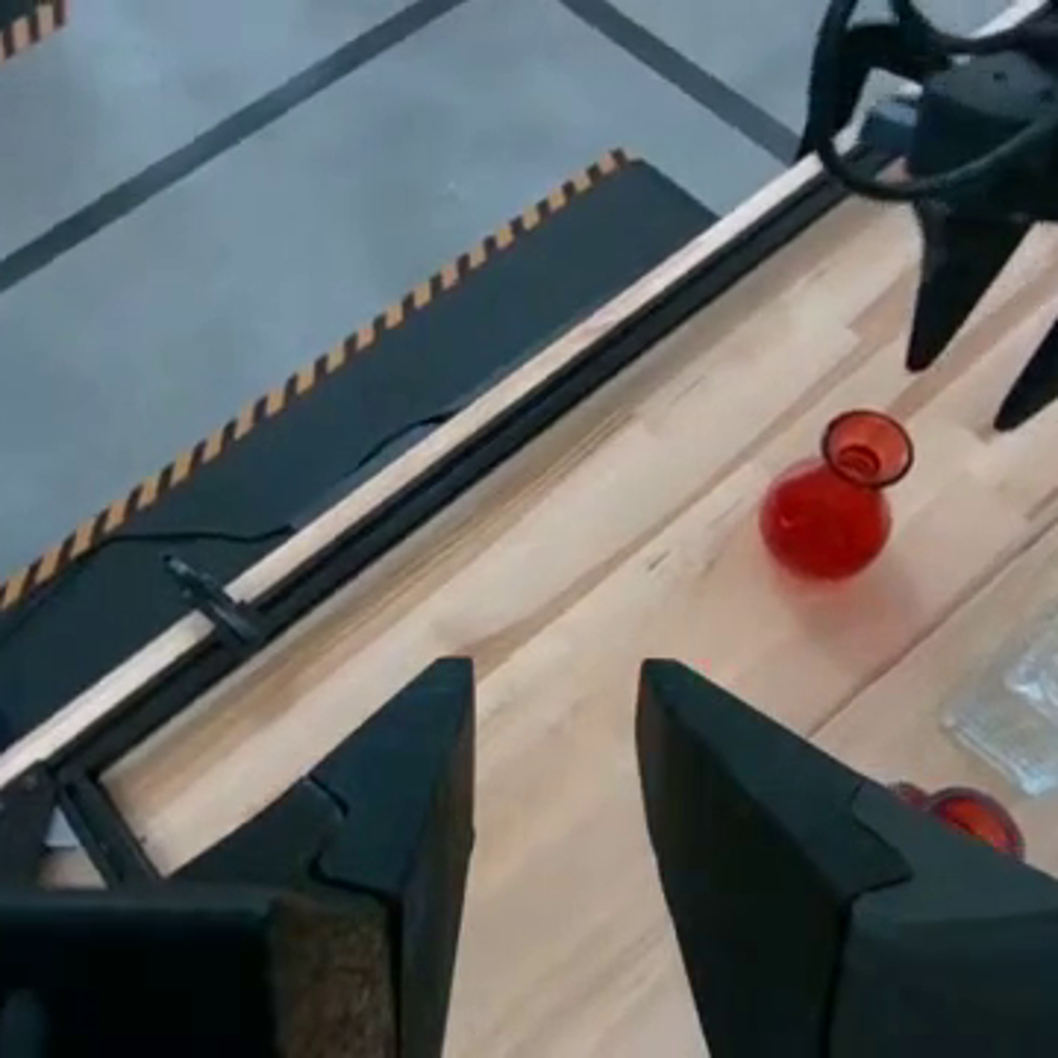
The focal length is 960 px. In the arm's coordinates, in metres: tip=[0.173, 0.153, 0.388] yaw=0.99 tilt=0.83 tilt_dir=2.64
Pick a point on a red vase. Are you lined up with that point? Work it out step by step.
Red vase: pixel (824, 518)
Spot straight below the gripper: (574, 953)
Error right in the picture ≈ 0.137 m
Error up in the picture ≈ 0.201 m
Picture right, in the arm's axes = (cos(yaw), sin(yaw)) = (cos(0.99), sin(0.99)) = (0.549, 0.836)
Picture up, in the arm's axes = (-sin(yaw), cos(yaw)) = (-0.836, 0.549)
Move = error right × picture right + error up × picture up = 0.137 × (0.549, 0.836) + 0.201 × (-0.836, 0.549) = (-0.093, 0.225) m
Goal = tip + move = (0.173, 0.153) + (-0.093, 0.225) = (0.080, 0.378) m
Distance to move = √((-0.093)² + 0.225²) = 0.243 m
Lined up (within 0.02 m)? 0.243 ≥ 0.02, so no
